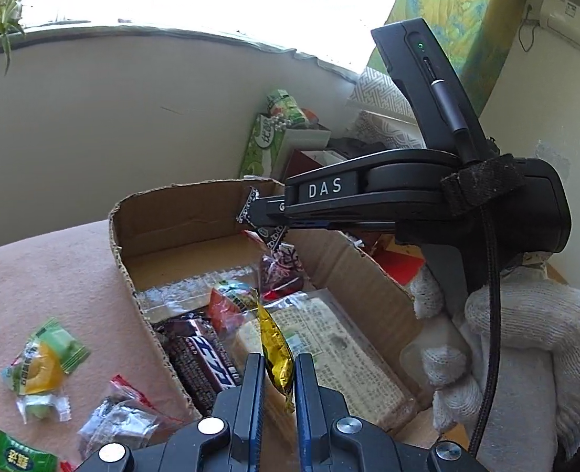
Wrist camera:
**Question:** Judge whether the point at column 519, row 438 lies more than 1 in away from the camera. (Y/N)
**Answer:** Y.

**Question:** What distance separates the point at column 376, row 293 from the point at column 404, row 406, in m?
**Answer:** 0.096 m.

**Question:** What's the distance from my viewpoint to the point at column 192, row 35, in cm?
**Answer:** 57.8 cm.

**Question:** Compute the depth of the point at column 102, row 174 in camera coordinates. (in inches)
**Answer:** 24.9 in.

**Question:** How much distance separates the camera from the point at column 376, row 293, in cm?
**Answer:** 25.2 cm.

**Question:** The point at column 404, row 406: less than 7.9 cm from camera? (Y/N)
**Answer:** N.

